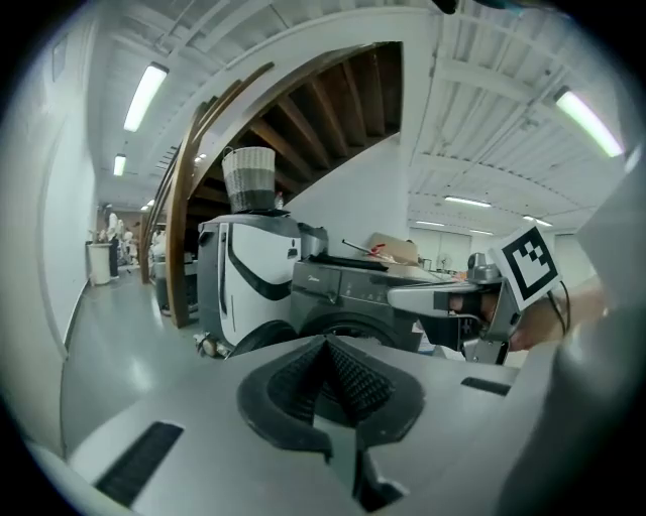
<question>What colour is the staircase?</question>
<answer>Brown</answer>
<question>Length of the straight line joining the surface at (x=208, y=230) and the washing machine seen at (x=353, y=287)?</question>
<answer>93.4 centimetres</answer>
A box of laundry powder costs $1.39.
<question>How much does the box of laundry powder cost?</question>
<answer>$1.39</answer>
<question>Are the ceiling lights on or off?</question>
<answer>On</answer>
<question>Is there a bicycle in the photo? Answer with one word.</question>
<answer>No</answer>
